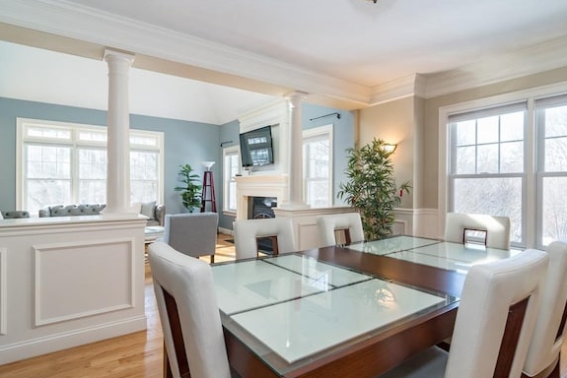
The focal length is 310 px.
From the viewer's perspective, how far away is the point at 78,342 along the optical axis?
229 centimetres

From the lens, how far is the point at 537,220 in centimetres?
302

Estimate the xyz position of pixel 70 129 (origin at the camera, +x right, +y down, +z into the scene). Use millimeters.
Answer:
(-4260, -1191, 6184)

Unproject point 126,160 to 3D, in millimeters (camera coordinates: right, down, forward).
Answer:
(-1320, -236, 2598)

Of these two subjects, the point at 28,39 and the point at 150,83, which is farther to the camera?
the point at 150,83

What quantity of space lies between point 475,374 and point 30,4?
3.20m

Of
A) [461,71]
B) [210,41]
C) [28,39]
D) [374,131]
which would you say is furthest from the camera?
[374,131]

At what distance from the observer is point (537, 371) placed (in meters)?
1.27

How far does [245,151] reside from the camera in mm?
6678

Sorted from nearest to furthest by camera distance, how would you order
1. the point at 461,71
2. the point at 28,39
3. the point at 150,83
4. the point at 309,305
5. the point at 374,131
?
1. the point at 309,305
2. the point at 28,39
3. the point at 461,71
4. the point at 374,131
5. the point at 150,83

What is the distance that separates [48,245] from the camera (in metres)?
2.20

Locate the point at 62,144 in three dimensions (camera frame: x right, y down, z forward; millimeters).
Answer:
(-4370, -886, 6115)

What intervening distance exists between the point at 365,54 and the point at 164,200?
5630 mm

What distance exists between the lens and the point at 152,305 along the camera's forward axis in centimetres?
310

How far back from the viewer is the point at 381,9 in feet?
7.76

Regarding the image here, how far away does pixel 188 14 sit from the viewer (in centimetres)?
244

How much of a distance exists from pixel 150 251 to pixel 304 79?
9.77 ft

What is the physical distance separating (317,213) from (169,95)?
15.5ft

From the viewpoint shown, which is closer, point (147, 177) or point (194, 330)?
point (194, 330)

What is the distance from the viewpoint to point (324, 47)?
3010mm

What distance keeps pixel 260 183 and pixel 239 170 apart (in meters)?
1.49

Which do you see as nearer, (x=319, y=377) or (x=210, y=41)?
(x=319, y=377)

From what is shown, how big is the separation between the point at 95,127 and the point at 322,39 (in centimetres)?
553
